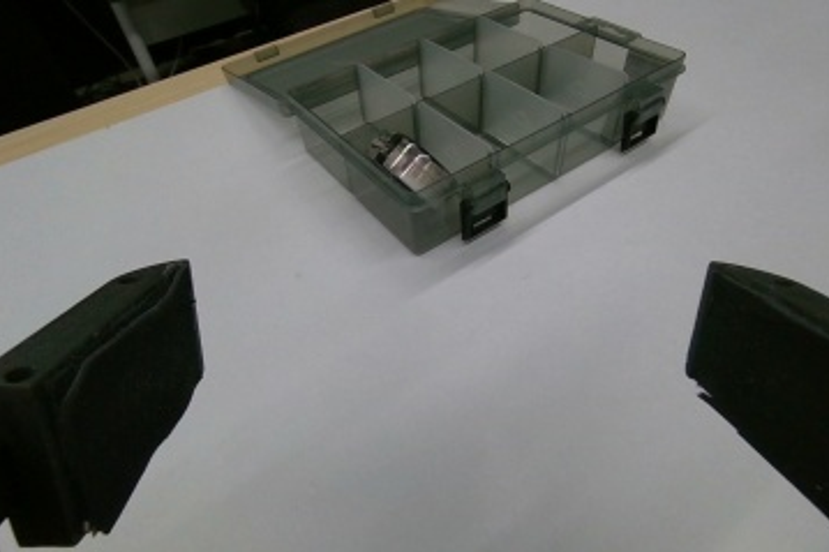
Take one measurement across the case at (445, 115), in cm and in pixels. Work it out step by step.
Real size ≈ 21.1 cm
Endpoints: (320, 160), (653, 42)
Size in pixels = sqrt((653 - 320)^2 + (160 - 42)^2) = 353 px
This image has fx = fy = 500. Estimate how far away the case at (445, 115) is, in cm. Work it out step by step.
Distance from the camera = focal length * real size / size in pixels = 500 * 21.1 / 353 = 29.9 cm
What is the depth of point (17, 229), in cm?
29.2
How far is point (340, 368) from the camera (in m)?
0.210
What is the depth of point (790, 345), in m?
0.072
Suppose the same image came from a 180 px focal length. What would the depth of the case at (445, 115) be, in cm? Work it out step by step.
Distance from the camera = focal length * real size / size in pixels = 180 * 21.1 / 353 = 10.8 cm
